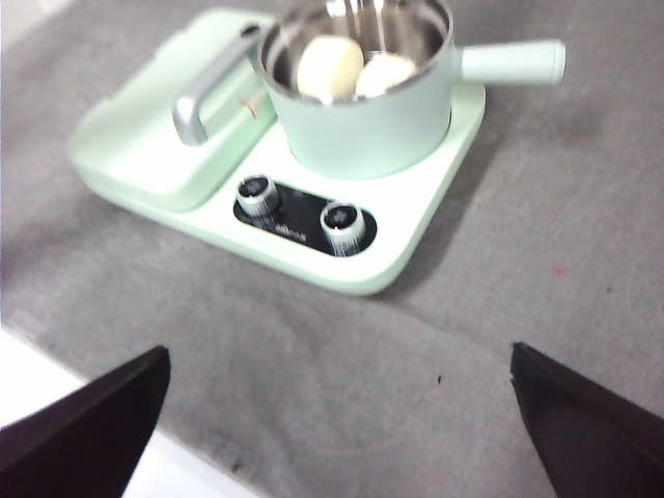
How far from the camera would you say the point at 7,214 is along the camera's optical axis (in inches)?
21.59

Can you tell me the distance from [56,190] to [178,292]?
0.810 ft

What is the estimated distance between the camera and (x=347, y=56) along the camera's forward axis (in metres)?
0.393

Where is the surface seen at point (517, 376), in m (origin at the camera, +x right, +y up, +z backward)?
(0.045, -0.033, -0.119)

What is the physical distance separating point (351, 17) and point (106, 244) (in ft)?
1.089

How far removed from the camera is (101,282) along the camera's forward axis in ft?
1.518

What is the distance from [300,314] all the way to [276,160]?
5.79 inches

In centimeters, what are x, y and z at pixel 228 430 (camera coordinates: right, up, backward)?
(-8.4, -13.8, -35.4)

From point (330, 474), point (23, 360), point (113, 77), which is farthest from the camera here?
point (113, 77)

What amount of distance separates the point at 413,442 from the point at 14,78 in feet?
2.661

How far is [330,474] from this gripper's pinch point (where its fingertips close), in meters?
0.237

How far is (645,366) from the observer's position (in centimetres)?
32.7

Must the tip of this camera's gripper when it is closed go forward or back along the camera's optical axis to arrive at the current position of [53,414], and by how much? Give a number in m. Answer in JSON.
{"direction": "back", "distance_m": 0.036}

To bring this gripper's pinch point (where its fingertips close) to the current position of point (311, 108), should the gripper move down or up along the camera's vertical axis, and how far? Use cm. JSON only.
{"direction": "up", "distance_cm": 13.3}

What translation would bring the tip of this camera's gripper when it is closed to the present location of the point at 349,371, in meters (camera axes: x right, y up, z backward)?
(0.006, -0.067, -0.240)

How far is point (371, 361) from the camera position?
0.364 metres

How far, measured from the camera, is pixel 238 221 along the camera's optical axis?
15.78 inches

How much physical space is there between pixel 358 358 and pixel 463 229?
15.1 cm

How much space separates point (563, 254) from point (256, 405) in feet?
0.906

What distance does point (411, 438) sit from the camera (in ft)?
1.074

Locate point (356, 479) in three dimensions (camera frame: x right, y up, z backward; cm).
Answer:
(1.1, -15.8, -31.9)

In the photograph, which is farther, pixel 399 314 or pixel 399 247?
pixel 399 314

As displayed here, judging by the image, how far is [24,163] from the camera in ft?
1.976

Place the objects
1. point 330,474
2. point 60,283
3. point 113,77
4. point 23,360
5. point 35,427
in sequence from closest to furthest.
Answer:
point 35,427, point 330,474, point 23,360, point 60,283, point 113,77

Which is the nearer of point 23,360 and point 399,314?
point 399,314

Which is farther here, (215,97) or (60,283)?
(60,283)

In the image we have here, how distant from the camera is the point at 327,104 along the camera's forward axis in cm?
34.0
